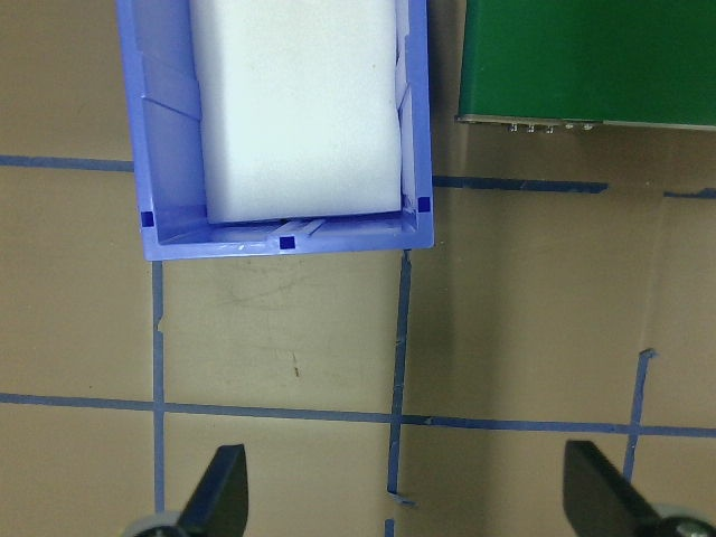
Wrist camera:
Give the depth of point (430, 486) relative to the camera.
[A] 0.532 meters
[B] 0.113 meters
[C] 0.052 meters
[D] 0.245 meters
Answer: A
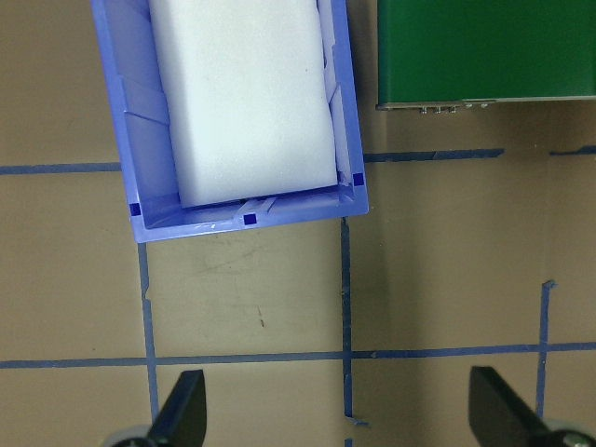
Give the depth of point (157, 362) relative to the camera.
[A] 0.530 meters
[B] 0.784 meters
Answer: A
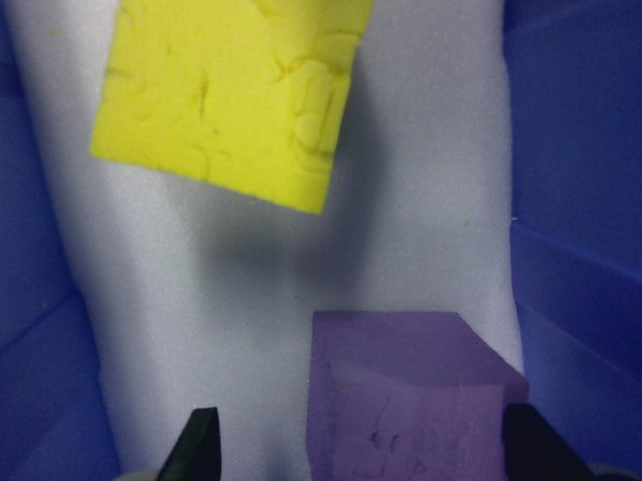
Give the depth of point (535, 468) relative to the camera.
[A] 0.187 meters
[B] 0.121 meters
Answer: B
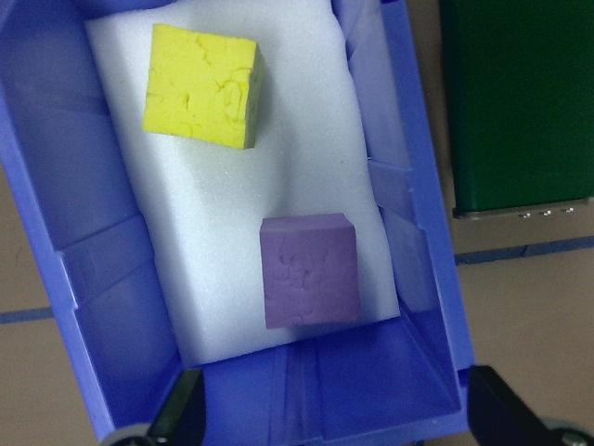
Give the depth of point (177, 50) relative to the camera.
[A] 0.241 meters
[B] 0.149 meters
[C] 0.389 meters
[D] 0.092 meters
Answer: A
